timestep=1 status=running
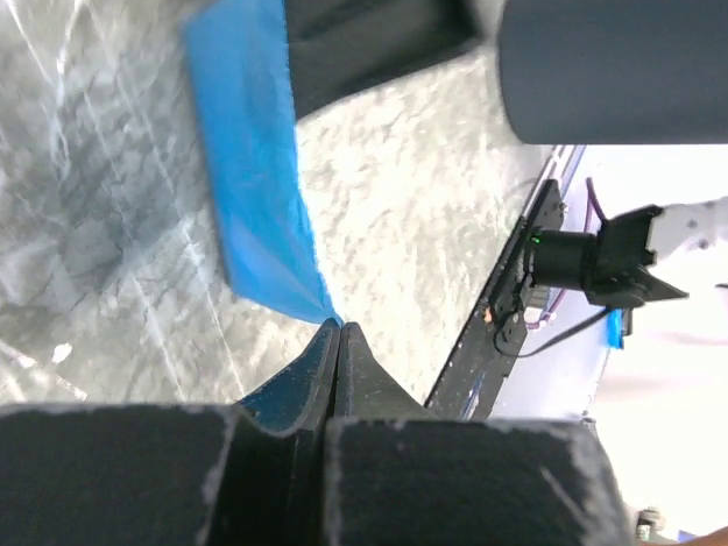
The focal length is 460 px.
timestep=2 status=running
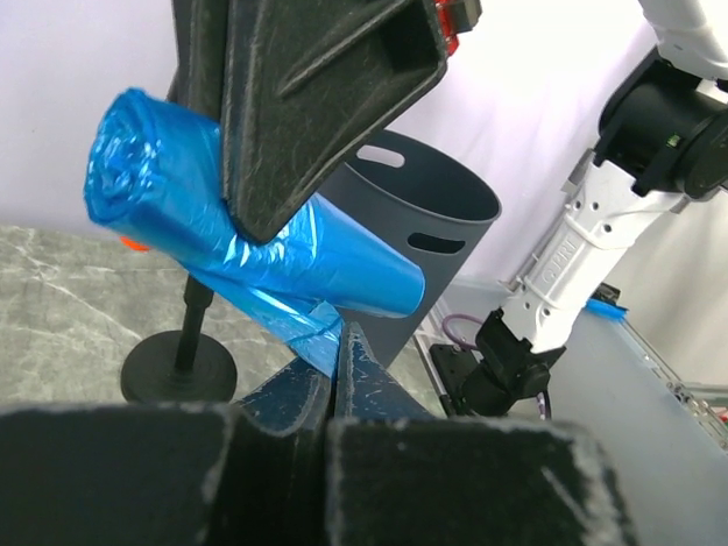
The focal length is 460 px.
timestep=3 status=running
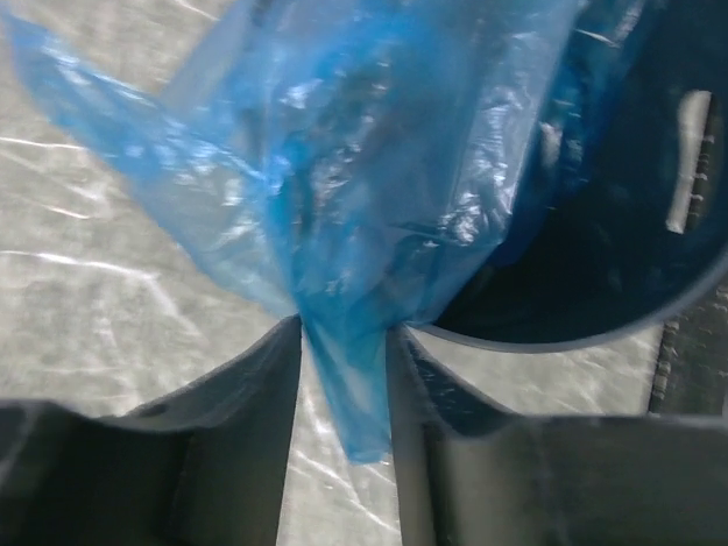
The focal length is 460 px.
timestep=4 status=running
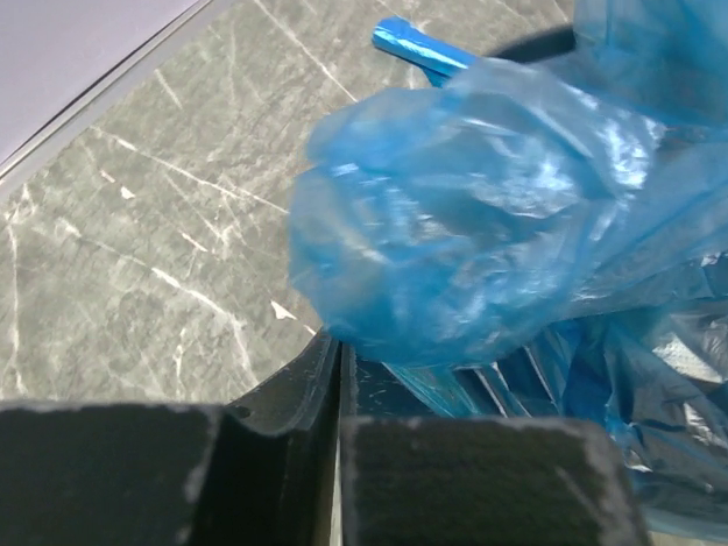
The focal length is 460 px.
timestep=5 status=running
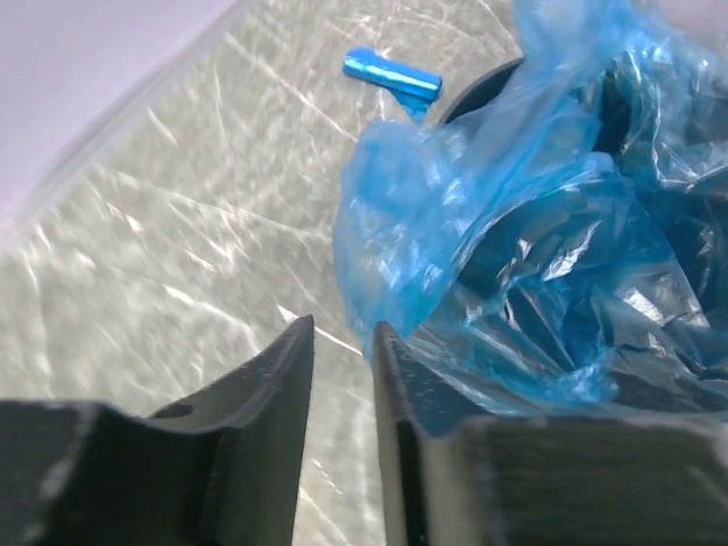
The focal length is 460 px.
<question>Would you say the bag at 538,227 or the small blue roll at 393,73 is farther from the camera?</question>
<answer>The small blue roll, I'd say.</answer>
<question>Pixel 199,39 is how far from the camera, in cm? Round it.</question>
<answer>Estimated at 59 centimeters.</answer>
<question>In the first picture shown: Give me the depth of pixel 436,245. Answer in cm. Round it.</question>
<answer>Pixel 436,245 sits about 37 centimeters away.</answer>
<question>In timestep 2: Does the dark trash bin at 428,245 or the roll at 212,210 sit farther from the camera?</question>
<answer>Looks like the dark trash bin.</answer>
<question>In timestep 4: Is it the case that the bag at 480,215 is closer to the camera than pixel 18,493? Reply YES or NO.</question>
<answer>NO.</answer>
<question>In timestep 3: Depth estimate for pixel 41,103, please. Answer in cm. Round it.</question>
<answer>Around 40 centimeters.</answer>
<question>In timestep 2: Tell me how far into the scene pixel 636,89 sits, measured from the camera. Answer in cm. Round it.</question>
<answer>Pixel 636,89 sits about 36 centimeters away.</answer>
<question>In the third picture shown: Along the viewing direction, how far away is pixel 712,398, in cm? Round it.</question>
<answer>Pixel 712,398 sits about 39 centimeters away.</answer>
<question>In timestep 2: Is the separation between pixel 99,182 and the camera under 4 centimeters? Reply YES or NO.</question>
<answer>NO.</answer>
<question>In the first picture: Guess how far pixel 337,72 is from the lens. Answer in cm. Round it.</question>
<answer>15 centimeters or so.</answer>
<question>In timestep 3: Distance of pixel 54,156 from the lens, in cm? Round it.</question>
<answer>40 centimeters or so.</answer>
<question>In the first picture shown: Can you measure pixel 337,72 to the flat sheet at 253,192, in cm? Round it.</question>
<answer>Somewhere around 6 centimeters.</answer>
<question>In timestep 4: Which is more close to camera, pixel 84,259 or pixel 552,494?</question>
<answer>Should be pixel 552,494.</answer>
